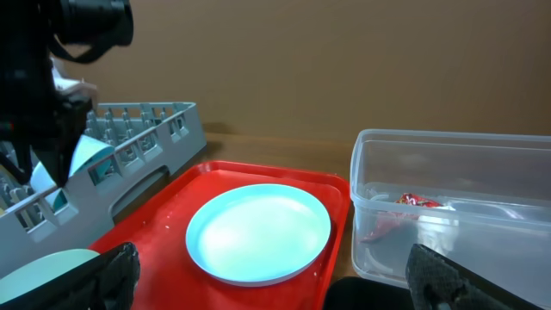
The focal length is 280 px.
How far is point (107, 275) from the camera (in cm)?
7.7
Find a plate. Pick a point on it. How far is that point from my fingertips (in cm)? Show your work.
Where the fingertips would meet: at (272, 256), depth ≈ 9.5 cm
Plate: at (259, 229), depth ≈ 37.5 cm
Ahead = object depth − fingertip depth = 37.5 − 9.5 = 28.0 cm
Right of the fingertips ≈ -1.8 cm
Down from the fingertips ≈ 6.6 cm
Total distance = √(ahead² + right² + down²) = √(28.0² + (-1.8)² + 6.6²) = 28.8 cm
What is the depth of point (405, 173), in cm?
40.6
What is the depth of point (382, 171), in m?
0.416
